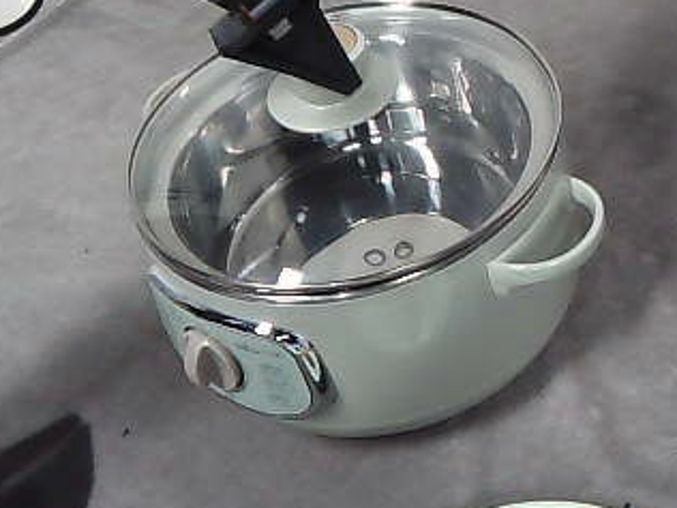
Q: how about the spot at x=155, y=202, is it farther than 400 mm from the camera
True or false?
A: true
Q: From this vantage point, how far off is the spot at x=485, y=301, in mm?
A: 479
Q: Can you estimate how far the spot at x=470, y=374 is from the spot at x=485, y=301, in mm?
A: 48
Q: How much distance lies between the spot at x=375, y=146 and the spot at x=538, y=367, point to point, in mm?
A: 175
Q: In this image, which is closer: the spot at x=639, y=440 or the spot at x=375, y=146?
A: spot at x=639, y=440
Q: closer to camera: the spot at x=457, y=161 or the spot at x=470, y=374?
A: spot at x=470, y=374
Q: Are the camera and the spot at x=538, y=367 separated by more than 900 mm? True or false?
A: false
Q: Please give distance of the spot at x=155, y=202 from the spot at x=639, y=440. (in mm)
A: 295
